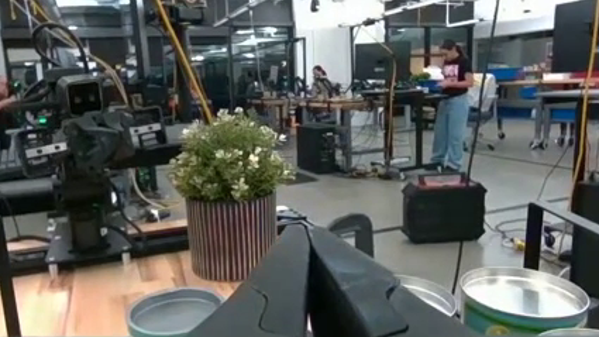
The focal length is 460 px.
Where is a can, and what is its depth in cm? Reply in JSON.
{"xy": [519, 301], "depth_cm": 27.1}
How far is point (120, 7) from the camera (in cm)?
503.2
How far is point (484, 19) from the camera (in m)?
5.208
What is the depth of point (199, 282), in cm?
64.4
